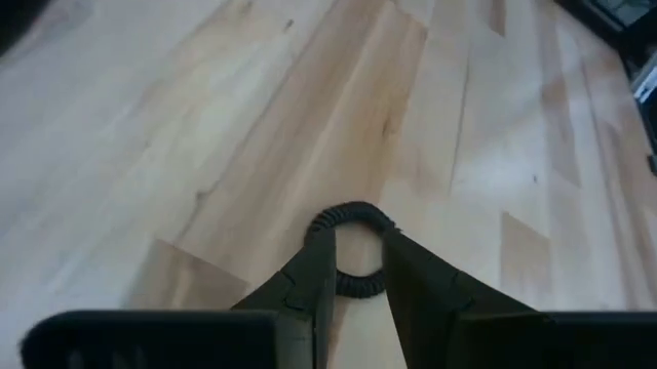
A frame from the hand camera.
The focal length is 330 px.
Operator: gap between jaw tips and the black coiled keychain?
Robot: 55 millimetres
